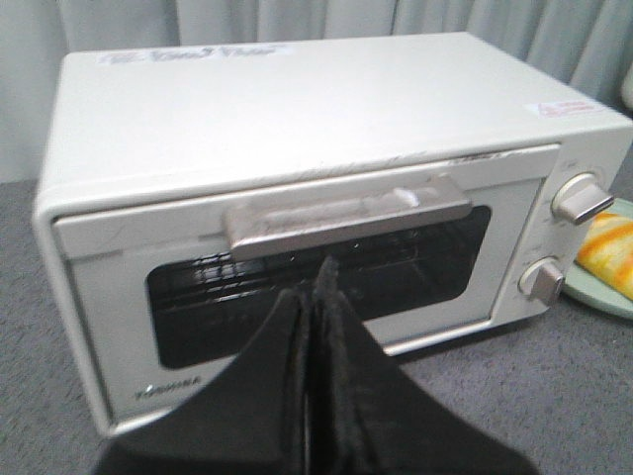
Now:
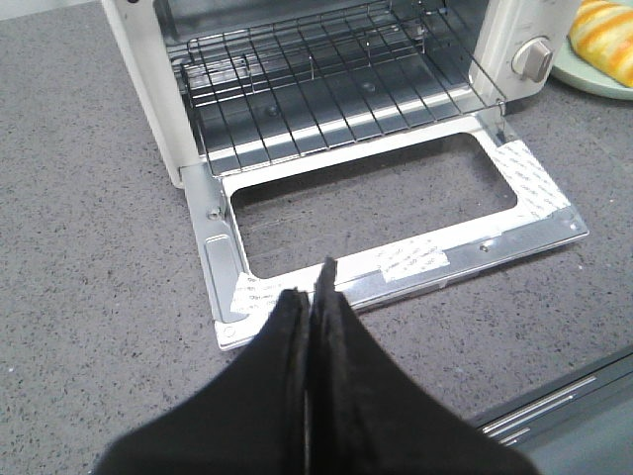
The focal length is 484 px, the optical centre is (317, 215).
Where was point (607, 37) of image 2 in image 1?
[610, 248]
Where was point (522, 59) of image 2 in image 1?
[530, 280]
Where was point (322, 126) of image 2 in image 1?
hidden
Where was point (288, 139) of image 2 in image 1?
hidden
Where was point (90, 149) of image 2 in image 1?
[12, 361]
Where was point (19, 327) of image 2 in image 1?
out of view
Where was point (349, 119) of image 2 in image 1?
hidden
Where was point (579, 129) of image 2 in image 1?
[596, 354]
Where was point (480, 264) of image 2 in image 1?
out of view
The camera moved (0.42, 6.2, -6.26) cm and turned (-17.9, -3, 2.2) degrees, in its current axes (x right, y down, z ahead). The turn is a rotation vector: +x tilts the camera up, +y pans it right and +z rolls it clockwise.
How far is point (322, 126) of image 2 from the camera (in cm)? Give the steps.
Match in image 1: hidden, so can't triangulate
Estimated depth ≈ 43.0 cm
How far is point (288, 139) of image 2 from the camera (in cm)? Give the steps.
Match in image 1: hidden, so can't triangulate
Estimated depth ≈ 42.1 cm
